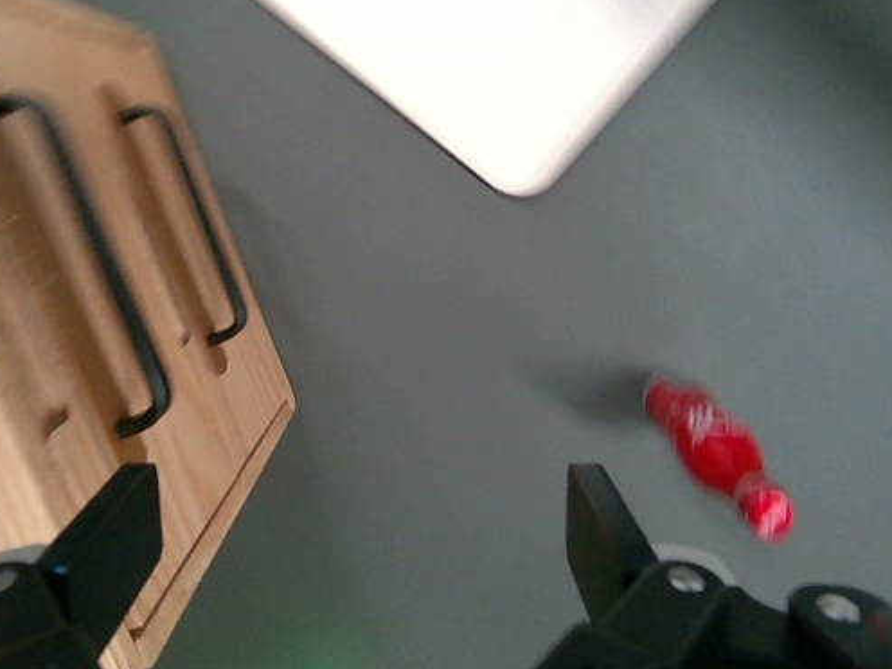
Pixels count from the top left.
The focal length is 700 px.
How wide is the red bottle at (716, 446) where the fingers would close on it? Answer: 5.2 cm
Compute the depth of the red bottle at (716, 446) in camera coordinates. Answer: 49.1 cm
